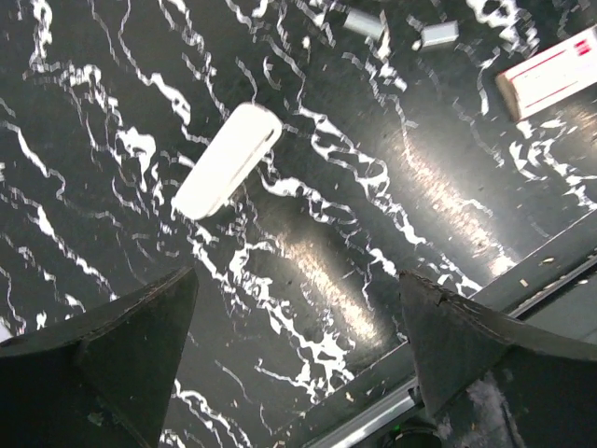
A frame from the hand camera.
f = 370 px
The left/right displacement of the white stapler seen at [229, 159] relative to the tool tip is 0.05 metres to the left.
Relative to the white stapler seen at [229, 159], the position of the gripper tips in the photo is lower.
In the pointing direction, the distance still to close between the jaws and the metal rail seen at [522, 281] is 0.09 metres.
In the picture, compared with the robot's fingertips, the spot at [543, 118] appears higher.
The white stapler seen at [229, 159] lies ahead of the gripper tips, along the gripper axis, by 0.13 metres.
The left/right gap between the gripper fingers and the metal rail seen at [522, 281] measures 0.19 metres to the right.
